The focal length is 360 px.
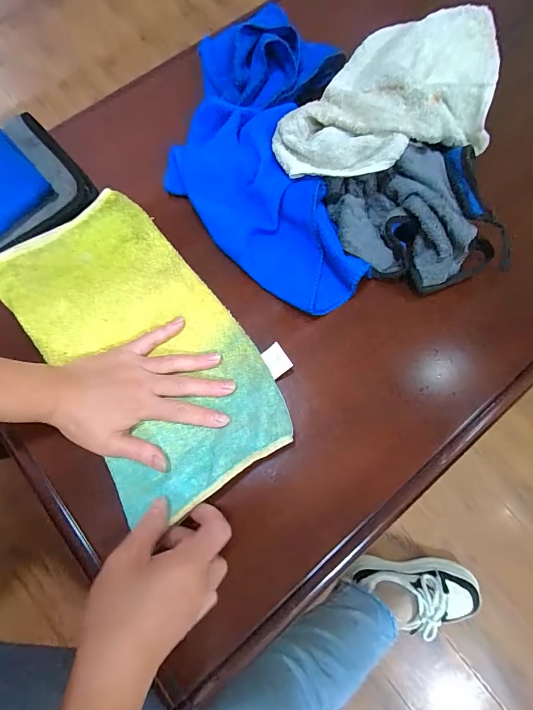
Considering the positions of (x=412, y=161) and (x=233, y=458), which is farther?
(x=412, y=161)

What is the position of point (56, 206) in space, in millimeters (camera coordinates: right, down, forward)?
(-230, -163, 396)

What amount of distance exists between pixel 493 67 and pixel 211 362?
44.1 cm

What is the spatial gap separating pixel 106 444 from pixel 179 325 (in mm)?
126

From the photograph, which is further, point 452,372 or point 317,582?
point 452,372

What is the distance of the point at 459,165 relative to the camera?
36.4cm

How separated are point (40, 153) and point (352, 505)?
1.645ft

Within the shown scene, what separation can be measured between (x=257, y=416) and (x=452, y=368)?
20.3cm

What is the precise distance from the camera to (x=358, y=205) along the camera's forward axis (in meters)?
0.37

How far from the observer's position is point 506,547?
2.366ft

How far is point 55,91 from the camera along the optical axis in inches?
42.43

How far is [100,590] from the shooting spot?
8.61 inches

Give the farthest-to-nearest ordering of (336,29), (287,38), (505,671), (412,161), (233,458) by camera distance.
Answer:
(505,671) > (336,29) > (287,38) > (412,161) > (233,458)

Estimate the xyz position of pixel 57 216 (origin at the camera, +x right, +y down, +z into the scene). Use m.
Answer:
(-0.227, -0.151, 0.393)

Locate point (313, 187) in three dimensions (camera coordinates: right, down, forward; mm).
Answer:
(46, -164, 354)

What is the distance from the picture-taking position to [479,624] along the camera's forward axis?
0.70 meters

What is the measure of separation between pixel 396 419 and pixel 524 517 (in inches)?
24.83

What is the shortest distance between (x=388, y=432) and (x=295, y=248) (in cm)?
20.3

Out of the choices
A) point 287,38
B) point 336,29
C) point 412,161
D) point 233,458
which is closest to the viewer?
point 233,458

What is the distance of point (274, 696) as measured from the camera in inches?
12.88

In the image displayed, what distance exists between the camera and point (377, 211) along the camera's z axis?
1.270 feet

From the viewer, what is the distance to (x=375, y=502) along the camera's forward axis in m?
0.32

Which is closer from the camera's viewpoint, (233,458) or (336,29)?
(233,458)
